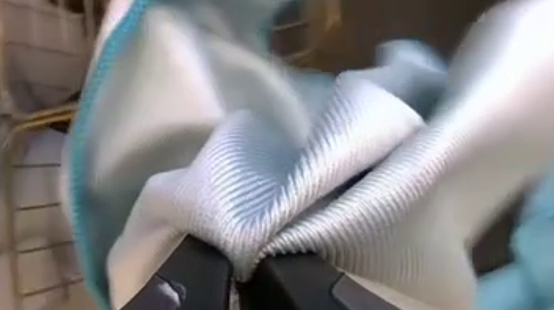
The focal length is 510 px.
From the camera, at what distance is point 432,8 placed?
1.198ft

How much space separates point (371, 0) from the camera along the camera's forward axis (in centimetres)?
37.6

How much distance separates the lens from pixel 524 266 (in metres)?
0.35

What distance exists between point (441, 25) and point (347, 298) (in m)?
0.33

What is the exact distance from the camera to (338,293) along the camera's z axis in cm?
7.1

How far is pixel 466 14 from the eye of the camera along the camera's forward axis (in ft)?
1.18

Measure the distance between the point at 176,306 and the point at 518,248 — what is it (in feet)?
1.08

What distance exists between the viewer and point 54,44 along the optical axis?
38.6 cm

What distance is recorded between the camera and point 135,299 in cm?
6.5

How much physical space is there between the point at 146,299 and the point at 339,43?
0.34m

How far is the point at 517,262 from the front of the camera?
34.9cm

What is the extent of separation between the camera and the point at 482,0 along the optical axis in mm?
357

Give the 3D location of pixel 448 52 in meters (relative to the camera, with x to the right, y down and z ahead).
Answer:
(0.110, -0.068, 0.361)

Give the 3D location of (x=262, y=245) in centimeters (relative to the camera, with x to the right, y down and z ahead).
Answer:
(-0.3, 1.5, 8.6)

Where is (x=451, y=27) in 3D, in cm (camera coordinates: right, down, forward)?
(11.3, -8.5, 36.2)
